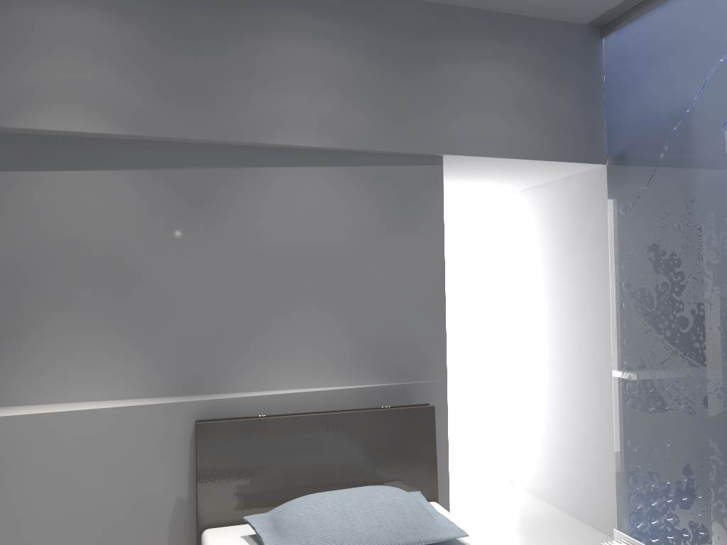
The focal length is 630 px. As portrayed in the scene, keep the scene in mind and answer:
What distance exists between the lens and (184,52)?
269 cm

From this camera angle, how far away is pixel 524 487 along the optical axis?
13.8 ft

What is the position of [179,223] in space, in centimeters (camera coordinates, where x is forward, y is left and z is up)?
(272, 80, 21)

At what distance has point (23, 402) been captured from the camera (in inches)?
99.4

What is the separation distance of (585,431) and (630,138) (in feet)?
5.36

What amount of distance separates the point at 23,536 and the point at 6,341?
75 centimetres

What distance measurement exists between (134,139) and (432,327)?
5.23ft

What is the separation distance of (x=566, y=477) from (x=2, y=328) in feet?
10.1

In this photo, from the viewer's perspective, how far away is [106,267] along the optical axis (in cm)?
263

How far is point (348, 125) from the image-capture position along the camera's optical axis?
2.92 m

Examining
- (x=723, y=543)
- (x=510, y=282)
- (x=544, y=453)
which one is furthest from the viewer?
(x=510, y=282)

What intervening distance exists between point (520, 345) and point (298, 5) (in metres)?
2.57

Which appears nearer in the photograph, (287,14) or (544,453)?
(287,14)

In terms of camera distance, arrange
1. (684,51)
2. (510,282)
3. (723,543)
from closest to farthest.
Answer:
(723,543) < (684,51) < (510,282)

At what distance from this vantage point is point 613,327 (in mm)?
3312

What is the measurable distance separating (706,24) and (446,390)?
200cm

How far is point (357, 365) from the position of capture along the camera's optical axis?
2937mm

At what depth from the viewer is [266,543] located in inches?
84.3

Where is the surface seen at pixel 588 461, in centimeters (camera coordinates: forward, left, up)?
(355, -127, -107)

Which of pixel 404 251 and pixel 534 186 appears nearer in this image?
pixel 404 251

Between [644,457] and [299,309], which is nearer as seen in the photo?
[299,309]

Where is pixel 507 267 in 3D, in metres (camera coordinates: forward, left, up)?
(4.39, -1.00, 0.03)

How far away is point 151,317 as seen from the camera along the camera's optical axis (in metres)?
2.68
